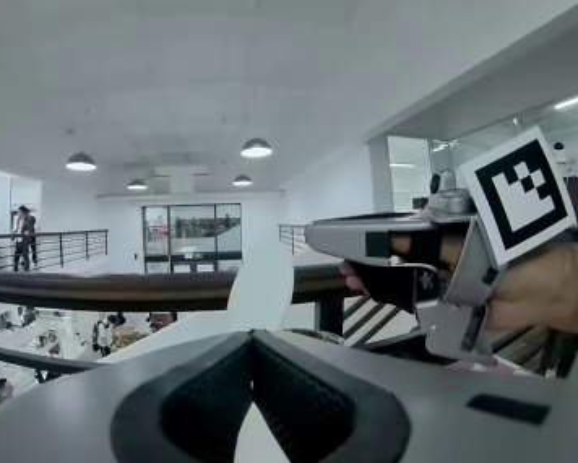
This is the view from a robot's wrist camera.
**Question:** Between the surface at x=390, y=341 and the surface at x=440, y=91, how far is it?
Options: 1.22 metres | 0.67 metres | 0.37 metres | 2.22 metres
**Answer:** 2.22 metres

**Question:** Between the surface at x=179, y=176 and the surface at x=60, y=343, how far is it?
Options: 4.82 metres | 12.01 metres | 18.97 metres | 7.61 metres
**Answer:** 4.82 metres

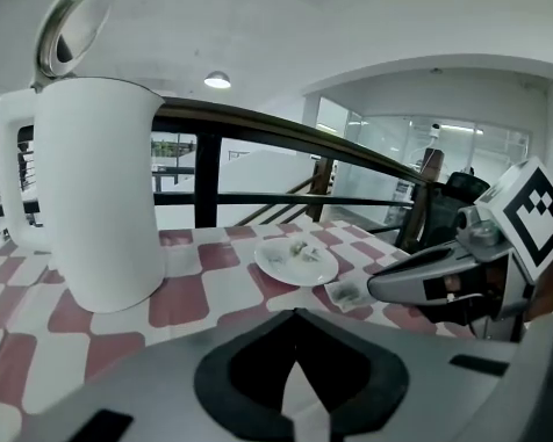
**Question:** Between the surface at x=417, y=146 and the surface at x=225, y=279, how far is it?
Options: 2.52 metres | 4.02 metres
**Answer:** 4.02 metres

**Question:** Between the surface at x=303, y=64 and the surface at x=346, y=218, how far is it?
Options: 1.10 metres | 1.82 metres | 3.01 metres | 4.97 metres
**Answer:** 3.01 metres

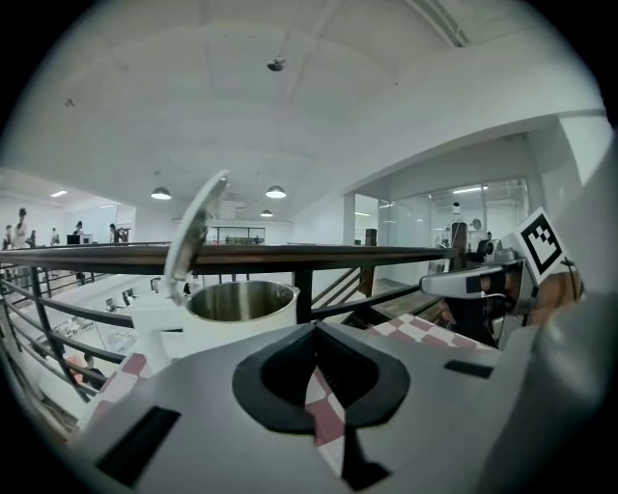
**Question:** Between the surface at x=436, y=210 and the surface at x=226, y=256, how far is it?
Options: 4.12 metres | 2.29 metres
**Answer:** 4.12 metres

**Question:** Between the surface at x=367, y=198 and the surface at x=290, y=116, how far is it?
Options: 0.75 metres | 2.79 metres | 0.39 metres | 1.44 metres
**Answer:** 2.79 metres

